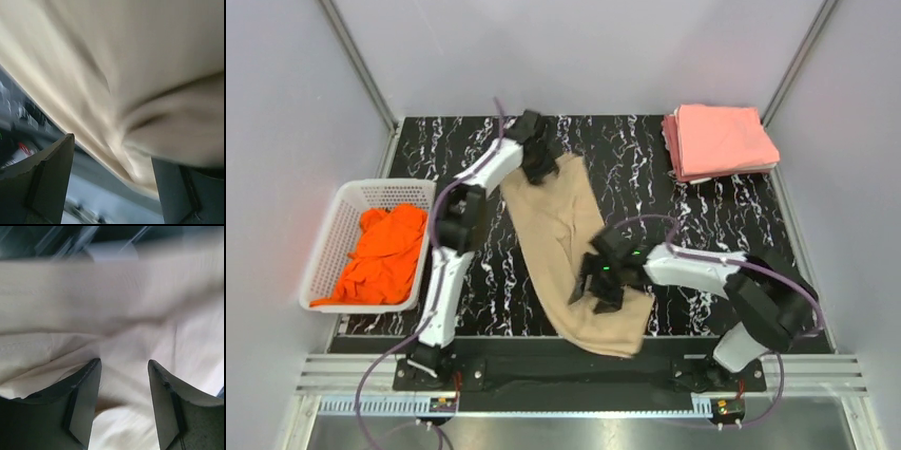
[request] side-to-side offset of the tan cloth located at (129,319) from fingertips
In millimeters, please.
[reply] right 5 mm
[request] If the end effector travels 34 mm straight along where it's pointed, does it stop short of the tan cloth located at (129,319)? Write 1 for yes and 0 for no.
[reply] 0
